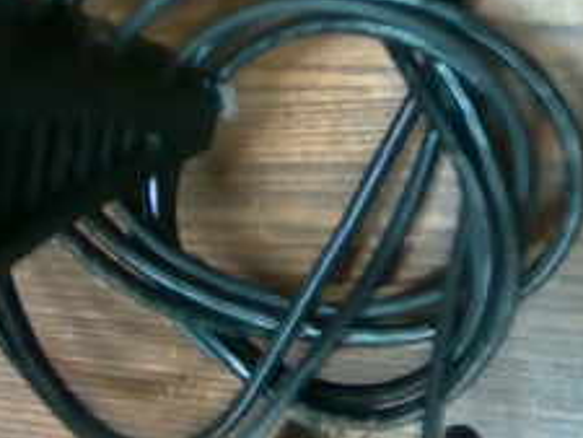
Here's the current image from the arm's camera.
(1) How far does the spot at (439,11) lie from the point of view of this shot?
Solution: 165 mm
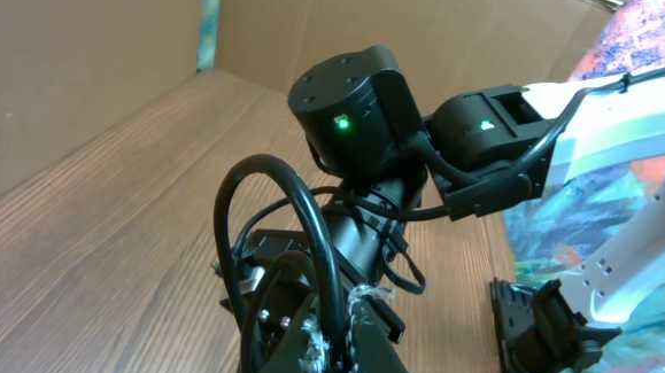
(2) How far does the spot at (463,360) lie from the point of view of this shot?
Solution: 526 mm
